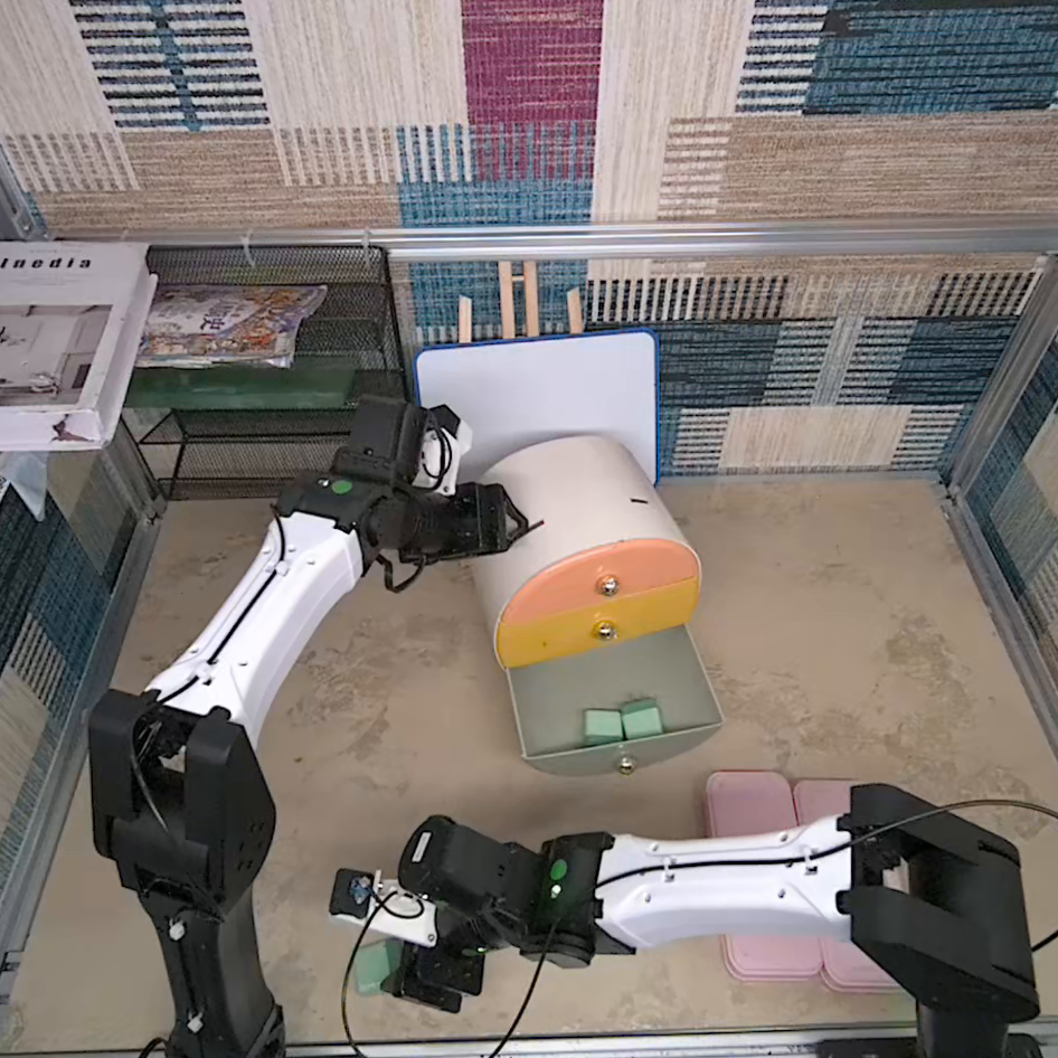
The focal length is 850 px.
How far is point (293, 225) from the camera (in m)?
0.951
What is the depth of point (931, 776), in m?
0.945
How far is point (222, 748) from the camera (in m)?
0.481
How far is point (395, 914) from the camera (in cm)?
66.5
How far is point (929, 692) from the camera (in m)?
1.013
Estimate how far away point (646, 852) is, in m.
0.574
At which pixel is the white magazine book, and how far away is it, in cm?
(27, 346), 76.4 cm
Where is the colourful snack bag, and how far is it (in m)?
(237, 324), 0.853 m
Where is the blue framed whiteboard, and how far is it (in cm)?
(604, 386), 106.9 cm
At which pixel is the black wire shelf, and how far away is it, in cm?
(258, 368), 83.1 cm
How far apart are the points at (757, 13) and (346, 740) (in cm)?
85.8
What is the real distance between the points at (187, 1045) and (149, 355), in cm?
60.7
